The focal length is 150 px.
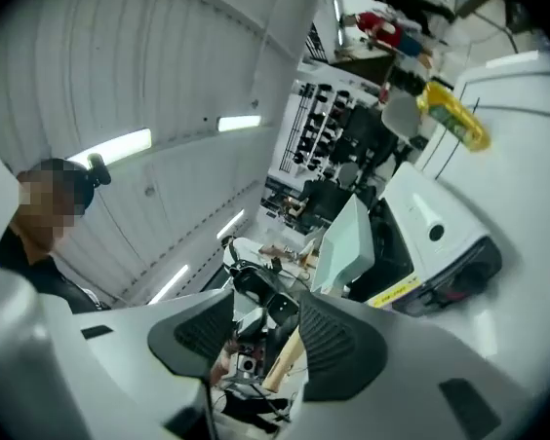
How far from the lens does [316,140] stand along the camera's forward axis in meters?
3.045

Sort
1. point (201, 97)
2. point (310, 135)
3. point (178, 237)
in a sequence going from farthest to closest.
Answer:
point (310, 135) > point (178, 237) > point (201, 97)

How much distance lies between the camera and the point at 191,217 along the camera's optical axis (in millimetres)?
2707

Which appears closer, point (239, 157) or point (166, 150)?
point (166, 150)

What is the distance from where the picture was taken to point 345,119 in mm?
1834

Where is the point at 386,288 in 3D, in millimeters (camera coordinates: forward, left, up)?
(178, -166, -101)

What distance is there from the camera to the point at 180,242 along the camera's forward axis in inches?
103.84

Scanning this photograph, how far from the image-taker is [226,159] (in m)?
2.877

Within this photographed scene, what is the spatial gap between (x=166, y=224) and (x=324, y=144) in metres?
3.541

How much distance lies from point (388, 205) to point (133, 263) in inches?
114.21

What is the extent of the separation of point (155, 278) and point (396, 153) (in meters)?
4.247

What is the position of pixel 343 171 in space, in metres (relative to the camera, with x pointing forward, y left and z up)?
(2.144, -1.084, 0.755)

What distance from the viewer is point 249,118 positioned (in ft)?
7.265

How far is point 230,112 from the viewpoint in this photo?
2.228 metres

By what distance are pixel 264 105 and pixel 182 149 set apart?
2.491 metres

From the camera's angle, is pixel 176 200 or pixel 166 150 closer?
pixel 166 150

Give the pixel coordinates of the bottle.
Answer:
(454, 116)

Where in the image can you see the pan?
[345,240]

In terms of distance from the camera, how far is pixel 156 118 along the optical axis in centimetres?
117.8
